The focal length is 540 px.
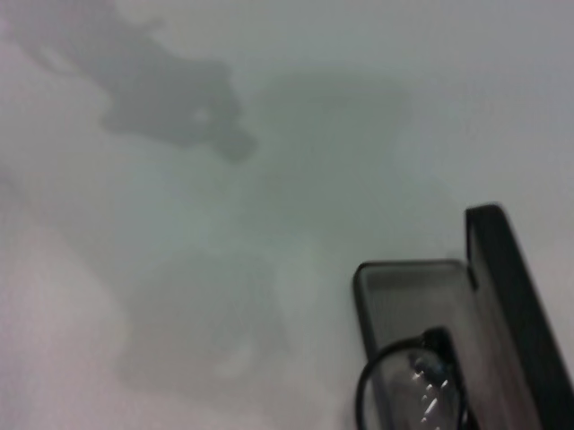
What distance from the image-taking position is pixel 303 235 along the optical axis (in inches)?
12.56

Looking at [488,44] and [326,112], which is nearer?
[326,112]

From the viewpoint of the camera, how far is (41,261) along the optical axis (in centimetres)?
28.2

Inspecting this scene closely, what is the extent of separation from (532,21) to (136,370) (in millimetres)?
414

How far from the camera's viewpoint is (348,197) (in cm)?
33.9

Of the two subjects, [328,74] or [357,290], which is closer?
[357,290]

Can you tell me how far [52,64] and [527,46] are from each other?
35.7 centimetres

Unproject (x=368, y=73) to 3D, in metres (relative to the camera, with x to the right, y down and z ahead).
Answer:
(0.054, -0.105, 0.396)

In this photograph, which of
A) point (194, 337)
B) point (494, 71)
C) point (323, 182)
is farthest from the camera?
point (494, 71)

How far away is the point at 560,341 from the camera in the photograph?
319 millimetres

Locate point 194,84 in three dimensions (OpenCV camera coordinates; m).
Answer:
(-0.065, -0.087, 0.358)

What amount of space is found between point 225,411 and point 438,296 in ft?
0.416

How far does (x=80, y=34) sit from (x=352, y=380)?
27.8cm

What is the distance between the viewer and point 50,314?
0.270 meters

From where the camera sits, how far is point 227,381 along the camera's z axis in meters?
0.270

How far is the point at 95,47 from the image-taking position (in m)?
0.358

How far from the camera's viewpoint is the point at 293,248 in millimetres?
313
